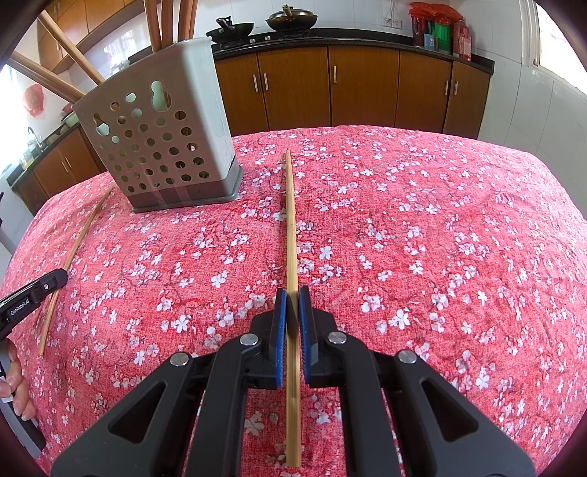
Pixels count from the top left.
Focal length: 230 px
Measure how far the utensil holder seen at (164, 146) and the spot at pixel (475, 148) are from each other.
41 cm.
Compared with the spot at pixel (475, 148), is the utensil holder seen at (164, 146) farther from the camera?
Nope.
hey which is further back, the spot at pixel (232, 265) or the spot at pixel (258, 213)
The spot at pixel (258, 213).
What's the spatial distance between the spot at pixel (232, 265) and the spot at pixel (225, 147)?
10 cm.
Based on this photo, what's the distance between the spot at pixel (258, 213) and the spot at pixel (225, 359)?
13 cm.
camera to the spot at pixel (225, 359) distance pls
6 cm.
